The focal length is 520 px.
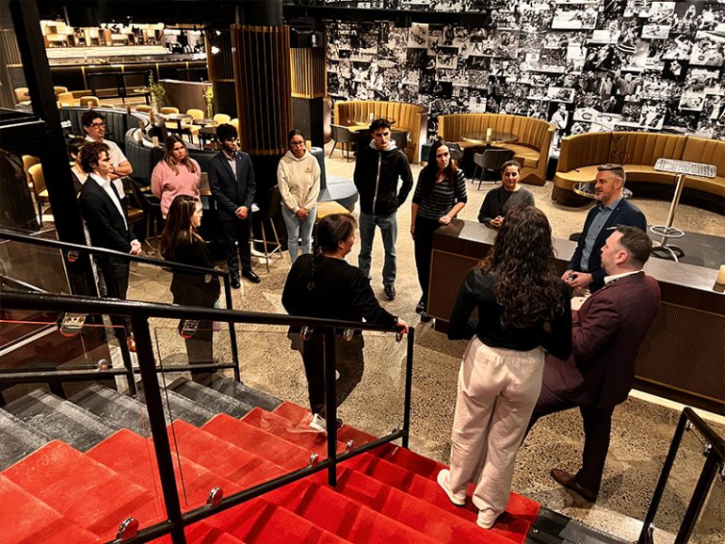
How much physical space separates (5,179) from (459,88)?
919cm

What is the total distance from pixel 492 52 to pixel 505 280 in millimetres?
9908

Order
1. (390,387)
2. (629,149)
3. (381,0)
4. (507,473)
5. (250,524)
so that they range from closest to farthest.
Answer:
(250,524), (507,473), (390,387), (629,149), (381,0)

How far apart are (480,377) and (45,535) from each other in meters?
1.82

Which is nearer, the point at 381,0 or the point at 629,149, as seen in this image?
the point at 629,149

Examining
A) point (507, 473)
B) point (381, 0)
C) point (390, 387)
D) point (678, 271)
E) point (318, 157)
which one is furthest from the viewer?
point (381, 0)

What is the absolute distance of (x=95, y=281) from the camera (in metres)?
3.82

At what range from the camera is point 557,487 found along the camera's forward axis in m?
3.42

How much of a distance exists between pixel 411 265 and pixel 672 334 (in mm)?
3314

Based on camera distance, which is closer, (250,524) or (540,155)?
(250,524)

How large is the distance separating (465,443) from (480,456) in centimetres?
13

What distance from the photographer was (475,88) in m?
11.4

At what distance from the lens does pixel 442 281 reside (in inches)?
199

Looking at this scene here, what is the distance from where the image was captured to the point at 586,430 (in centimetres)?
320

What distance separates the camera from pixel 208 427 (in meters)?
2.96

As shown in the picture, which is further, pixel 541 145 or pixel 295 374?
pixel 541 145

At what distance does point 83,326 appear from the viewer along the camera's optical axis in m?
2.47

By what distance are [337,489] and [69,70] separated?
18.5 metres

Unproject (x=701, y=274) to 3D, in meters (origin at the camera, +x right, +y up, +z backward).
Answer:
(2.64, -0.02, -4.08)

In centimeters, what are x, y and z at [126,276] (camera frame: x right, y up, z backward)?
(-178, -3, -397)

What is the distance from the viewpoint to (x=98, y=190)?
4191 millimetres

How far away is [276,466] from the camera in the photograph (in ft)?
8.25

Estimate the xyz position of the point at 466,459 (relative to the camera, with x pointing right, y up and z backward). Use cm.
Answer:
(55, -99, -277)
